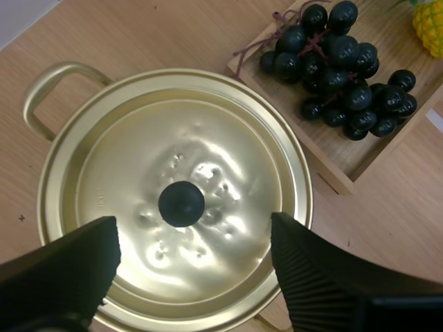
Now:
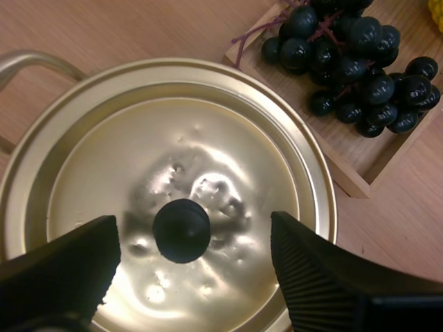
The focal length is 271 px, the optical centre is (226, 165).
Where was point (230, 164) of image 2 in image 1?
[223, 155]
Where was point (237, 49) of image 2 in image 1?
[237, 61]
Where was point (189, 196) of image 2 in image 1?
[188, 179]
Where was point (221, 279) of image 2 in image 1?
[211, 250]
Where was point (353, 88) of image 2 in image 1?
[338, 96]
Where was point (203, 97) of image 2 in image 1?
[203, 100]
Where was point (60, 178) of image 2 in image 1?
[88, 160]
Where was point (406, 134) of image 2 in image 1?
[389, 138]
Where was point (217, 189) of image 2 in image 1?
[211, 175]
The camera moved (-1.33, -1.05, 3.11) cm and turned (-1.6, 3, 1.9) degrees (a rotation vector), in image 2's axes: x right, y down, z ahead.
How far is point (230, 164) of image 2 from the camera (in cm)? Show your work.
Match in image 1: (223, 155)
Lens distortion: small
With the camera's turn undone = (223, 155) rotated by (1.6, -3, -1.9) degrees = (208, 148)
Disparity in x = 208 - 230 = -22 px
Pixels from centre = 208 - 226 = -18 px
Depth = (focal length × move right - pixels from centre × move ahead) / disparity = (271 × (-1.33) - (-18) × 3.11) / (-22) = (-360.43 - (-55.98)) / (-22) = -304.45 / (-22) = 13.8 cm
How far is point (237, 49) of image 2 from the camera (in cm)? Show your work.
Match in image 1: (237, 61)
Lens distortion: small
With the camera's turn undone = (237, 61) rotated by (1.6, -3, -1.9) degrees = (219, 52)
Disparity in x = 219 - 237 = -18 px
Pixels from centre = 219 - 226 = -7 px
Depth = (focal length × move right - pixels from centre × move ahead) / disparity = (271 × (-1.33) - (-7) × 3.11) / (-18) = (-360.43 - (-21.77)) / (-18) = -338.66 / (-18) = 18.8 cm
